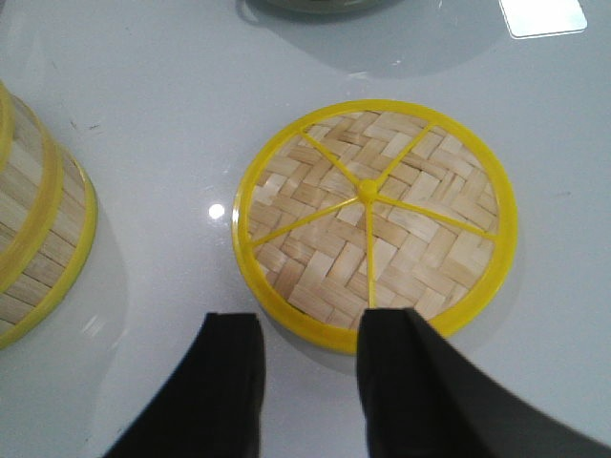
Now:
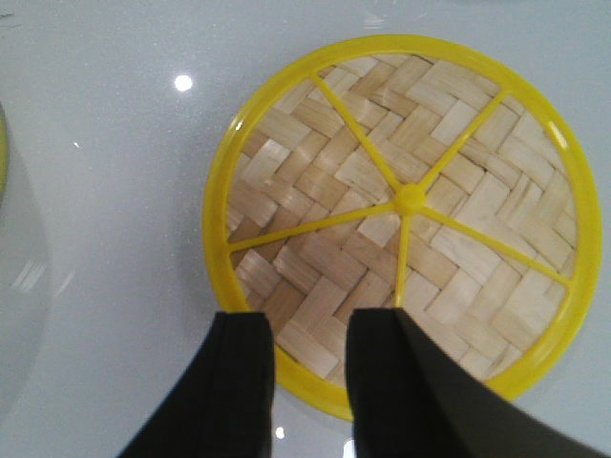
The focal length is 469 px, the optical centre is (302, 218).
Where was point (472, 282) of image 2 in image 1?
[420, 242]
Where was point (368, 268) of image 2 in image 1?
[347, 241]
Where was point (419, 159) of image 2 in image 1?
[374, 169]
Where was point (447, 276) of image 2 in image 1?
[402, 239]
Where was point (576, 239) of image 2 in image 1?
[496, 210]
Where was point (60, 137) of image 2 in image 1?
[135, 196]
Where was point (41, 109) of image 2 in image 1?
[122, 181]
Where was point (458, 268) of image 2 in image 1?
[409, 233]
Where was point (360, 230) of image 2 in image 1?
[338, 217]
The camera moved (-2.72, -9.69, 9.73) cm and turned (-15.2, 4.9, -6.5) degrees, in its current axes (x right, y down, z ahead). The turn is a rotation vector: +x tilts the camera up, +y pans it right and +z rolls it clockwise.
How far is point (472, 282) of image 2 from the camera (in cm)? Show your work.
Same point in image 1: (420, 242)
Lens distortion: small
Without the rotation = (420, 242) rotated by (15.2, -4.9, 6.5) degrees = (383, 128)
Disparity in y = 128 - 282 = -154 px
Pixels from centre = 128 - 218 = -90 px
Depth = (focal length · move down - pixels from centre · move ahead) / disparity = (469 · (-9.69) - (-90) · 9.73) / (-154) = (-4544.61 - (-875.7)) / (-154) = -3668.91 / (-154) = 23.8 cm
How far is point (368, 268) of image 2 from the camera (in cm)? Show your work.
Same point in image 1: (347, 241)
Lens distortion: small
Without the rotation = (347, 241) rotated by (15.2, -4.9, 6.5) degrees = (311, 118)
Disparity in y = 118 - 268 = -150 px
Pixels from centre = 118 - 218 = -100 px
Depth = (focal length · move down - pixels from centre · move ahead) / disparity = (469 · (-9.69) - (-100) · 9.73) / (-150) = (-4544.61 - (-973)) / (-150) = -3571.61 / (-150) = 23.8 cm
